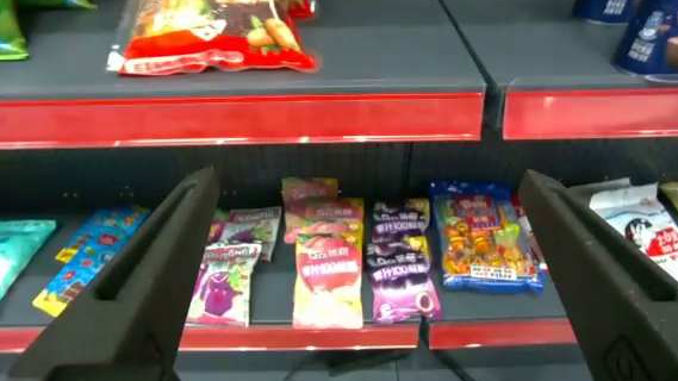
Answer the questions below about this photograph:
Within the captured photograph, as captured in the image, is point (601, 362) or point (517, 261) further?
point (517, 261)

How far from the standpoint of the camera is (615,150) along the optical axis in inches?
30.33

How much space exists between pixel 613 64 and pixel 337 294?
48.1 centimetres

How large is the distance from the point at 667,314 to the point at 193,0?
0.388 metres

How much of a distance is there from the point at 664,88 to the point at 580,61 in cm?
7.0

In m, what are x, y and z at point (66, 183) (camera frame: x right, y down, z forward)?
(-0.561, -0.013, 0.804)

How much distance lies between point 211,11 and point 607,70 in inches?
14.06

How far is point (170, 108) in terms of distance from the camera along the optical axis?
0.338m

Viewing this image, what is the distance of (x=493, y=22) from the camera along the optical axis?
44.2 centimetres

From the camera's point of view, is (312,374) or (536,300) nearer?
(536,300)

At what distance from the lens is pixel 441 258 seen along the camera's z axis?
0.687m

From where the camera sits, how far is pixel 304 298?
64.9 cm

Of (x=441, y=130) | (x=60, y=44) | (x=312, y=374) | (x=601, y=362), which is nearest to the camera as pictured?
(x=601, y=362)

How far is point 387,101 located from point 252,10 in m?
0.145

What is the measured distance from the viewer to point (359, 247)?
0.682 meters

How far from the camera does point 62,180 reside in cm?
79.9

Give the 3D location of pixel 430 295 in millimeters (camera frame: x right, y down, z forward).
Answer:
(151, 174, 635)

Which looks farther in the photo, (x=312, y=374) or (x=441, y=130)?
(x=312, y=374)

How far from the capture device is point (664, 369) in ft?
0.218

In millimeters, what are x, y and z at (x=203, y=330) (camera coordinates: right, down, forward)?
(-221, 229, 632)

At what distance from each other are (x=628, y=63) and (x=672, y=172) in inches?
25.43

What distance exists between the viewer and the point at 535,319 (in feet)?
2.036

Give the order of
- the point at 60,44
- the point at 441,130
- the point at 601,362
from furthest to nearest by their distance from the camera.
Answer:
the point at 60,44, the point at 441,130, the point at 601,362
